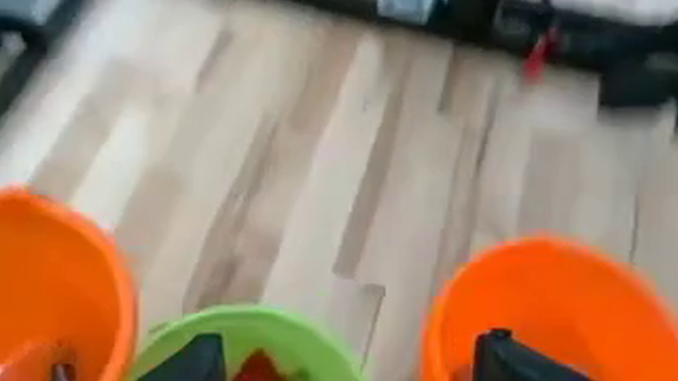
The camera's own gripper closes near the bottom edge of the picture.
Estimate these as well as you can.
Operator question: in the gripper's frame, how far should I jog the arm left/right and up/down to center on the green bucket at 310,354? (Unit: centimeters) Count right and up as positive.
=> [0.1, -14.2]
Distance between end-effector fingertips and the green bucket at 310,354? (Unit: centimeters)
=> 29.4
